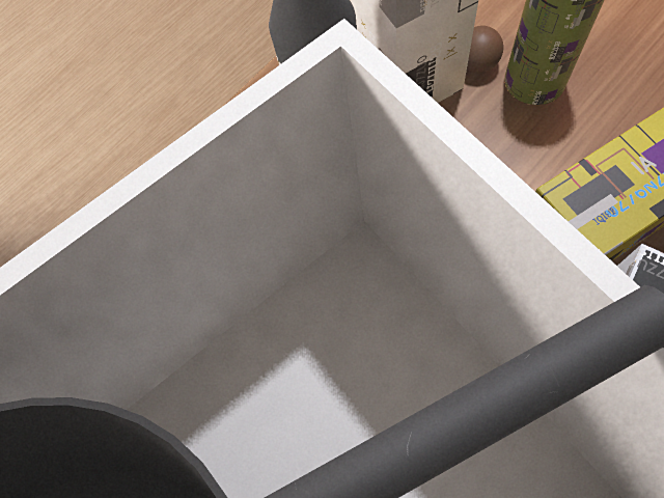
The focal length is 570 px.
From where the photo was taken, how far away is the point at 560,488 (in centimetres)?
39.7

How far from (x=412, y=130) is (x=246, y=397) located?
0.260 meters

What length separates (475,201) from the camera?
270 mm

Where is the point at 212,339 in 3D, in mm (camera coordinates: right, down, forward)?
(-95, 72, 457)

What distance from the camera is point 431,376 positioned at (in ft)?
1.419

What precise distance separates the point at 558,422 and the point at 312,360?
182 mm

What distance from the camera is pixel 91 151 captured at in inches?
54.41

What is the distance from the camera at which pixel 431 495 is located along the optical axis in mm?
404

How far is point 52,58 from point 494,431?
63.79 inches

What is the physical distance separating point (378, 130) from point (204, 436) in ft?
0.880

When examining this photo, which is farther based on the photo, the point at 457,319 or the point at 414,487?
the point at 457,319

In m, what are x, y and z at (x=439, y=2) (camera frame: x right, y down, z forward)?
(0.075, -0.172, 0.400)

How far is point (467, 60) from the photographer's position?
0.483 m

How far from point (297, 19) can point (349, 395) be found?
0.879 ft

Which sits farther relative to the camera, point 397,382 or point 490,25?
point 490,25

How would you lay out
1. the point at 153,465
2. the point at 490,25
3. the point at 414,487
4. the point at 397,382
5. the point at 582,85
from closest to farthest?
the point at 414,487
the point at 153,465
the point at 397,382
the point at 582,85
the point at 490,25

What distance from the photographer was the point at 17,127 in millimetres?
1432

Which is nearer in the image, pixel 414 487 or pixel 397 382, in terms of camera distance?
pixel 414 487

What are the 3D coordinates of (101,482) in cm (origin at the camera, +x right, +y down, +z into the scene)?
(-11.5, 11.6, 28.6)

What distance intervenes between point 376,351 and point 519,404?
25.2 cm

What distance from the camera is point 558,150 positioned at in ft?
1.606

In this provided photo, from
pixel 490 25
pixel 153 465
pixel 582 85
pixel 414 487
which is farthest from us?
pixel 490 25

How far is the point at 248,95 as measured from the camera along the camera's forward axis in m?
0.276
